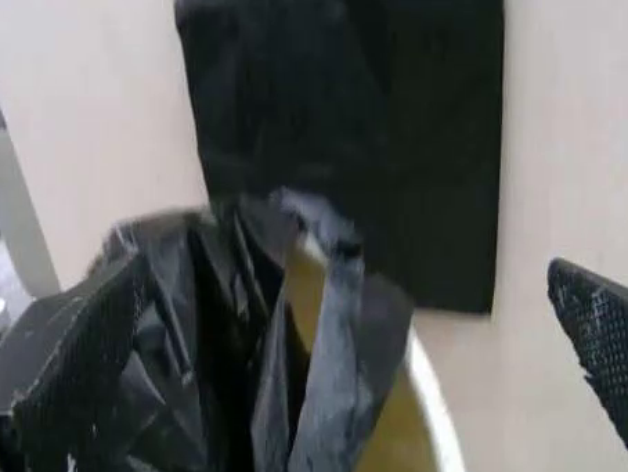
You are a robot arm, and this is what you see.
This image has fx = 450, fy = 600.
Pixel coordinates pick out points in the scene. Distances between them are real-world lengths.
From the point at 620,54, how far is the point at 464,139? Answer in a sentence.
The estimated distance from the point at 464,139 to the point at 620,54 is 11.9 cm.
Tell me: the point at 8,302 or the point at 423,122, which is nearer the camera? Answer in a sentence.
Looking at the point at 8,302 and the point at 423,122, what sits nearer the lens is the point at 423,122.
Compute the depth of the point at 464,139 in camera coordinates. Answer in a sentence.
The point at 464,139 is at a depth of 39.3 cm.
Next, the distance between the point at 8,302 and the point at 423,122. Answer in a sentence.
The distance of the point at 8,302 from the point at 423,122 is about 149.9 cm.
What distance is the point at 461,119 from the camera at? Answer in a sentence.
Relative to the camera, the point at 461,119 sits at a depth of 38.8 cm.
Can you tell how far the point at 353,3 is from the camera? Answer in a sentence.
The z-distance from the camera to the point at 353,3 is 38.2 cm.
